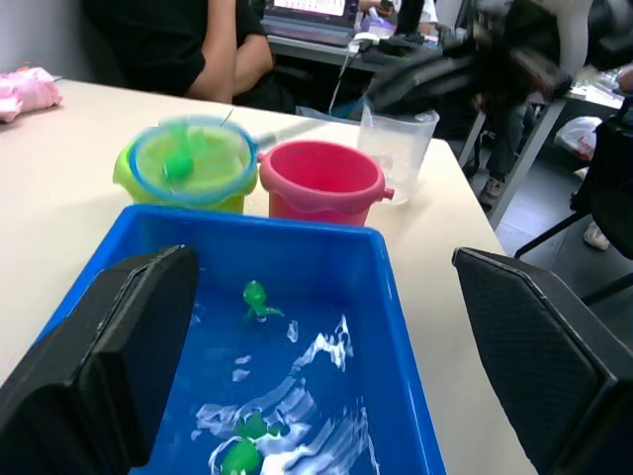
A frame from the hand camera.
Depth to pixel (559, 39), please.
Roughly 21.9 cm.

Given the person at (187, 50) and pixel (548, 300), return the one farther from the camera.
The person at (187, 50).

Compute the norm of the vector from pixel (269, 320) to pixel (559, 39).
Roughly 25.8 cm.

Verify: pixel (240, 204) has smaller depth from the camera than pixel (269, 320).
No.

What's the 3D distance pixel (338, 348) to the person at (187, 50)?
Roughly 77.9 cm.

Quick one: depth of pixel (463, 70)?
Roughly 23.6 cm.

